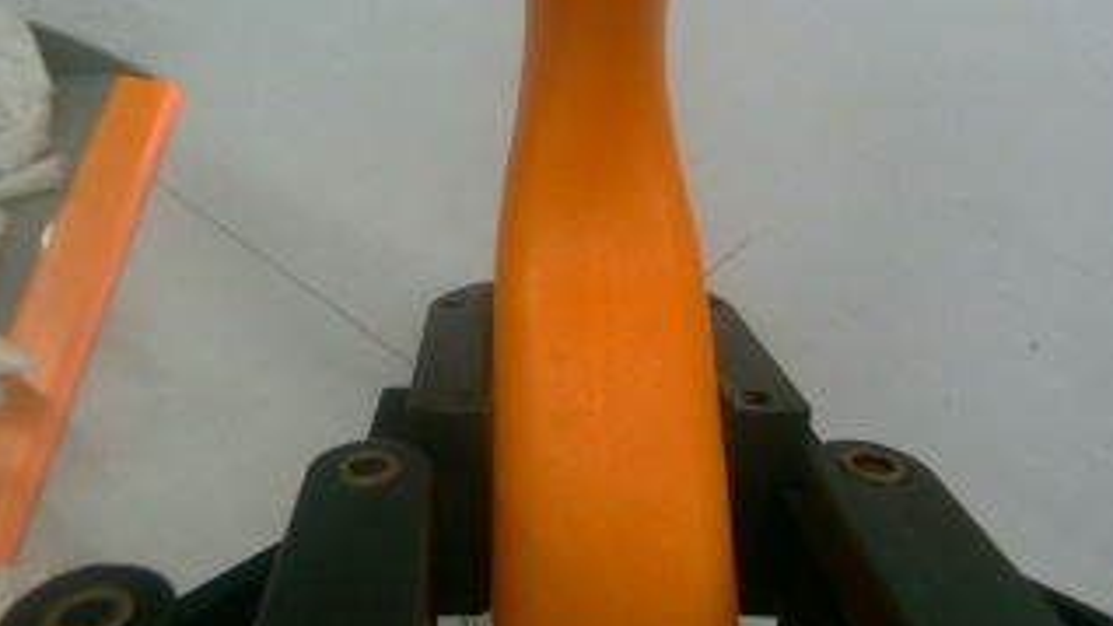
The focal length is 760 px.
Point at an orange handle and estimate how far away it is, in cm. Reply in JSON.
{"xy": [614, 554], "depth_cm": 6.9}
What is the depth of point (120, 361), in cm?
17.7
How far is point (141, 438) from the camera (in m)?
0.167
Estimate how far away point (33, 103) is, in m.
0.216
